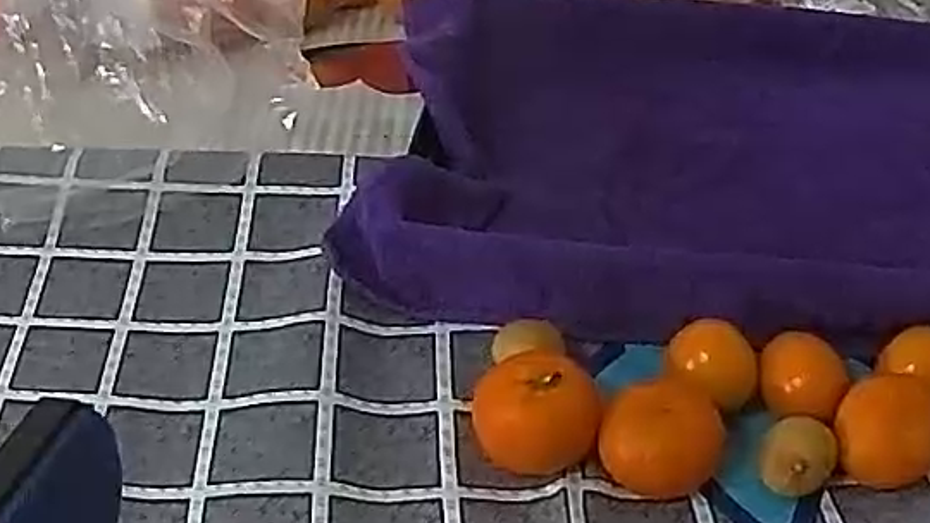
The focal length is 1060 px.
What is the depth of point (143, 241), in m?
0.417
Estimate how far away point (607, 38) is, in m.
0.543
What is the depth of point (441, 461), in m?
0.338
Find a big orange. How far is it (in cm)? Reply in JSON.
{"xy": [658, 446], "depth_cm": 32.2}
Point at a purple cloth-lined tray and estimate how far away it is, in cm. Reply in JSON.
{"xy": [620, 166], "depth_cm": 47.6}
